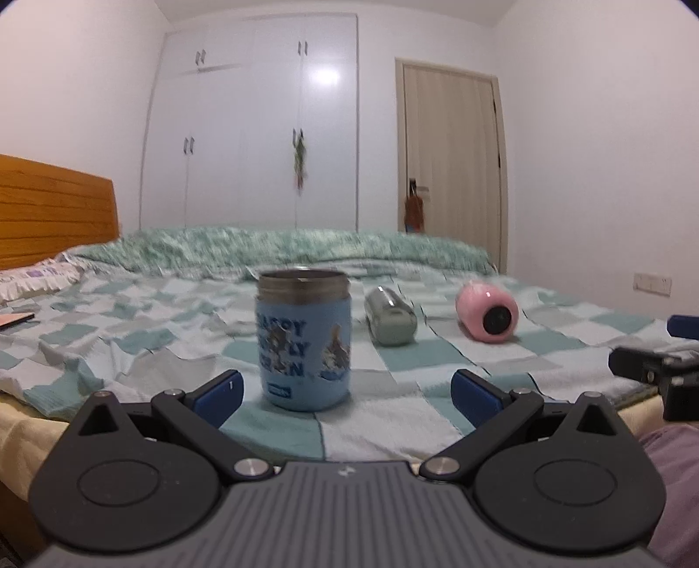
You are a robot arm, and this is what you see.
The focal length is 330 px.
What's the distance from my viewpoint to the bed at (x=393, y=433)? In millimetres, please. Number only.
218
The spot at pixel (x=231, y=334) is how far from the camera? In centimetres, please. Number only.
45.5
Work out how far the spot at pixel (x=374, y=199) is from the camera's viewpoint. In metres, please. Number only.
2.306
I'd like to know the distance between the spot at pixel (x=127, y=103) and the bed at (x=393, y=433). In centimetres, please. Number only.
272.0
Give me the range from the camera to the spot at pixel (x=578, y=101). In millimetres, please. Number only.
1400
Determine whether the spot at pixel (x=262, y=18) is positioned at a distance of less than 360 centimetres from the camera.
yes
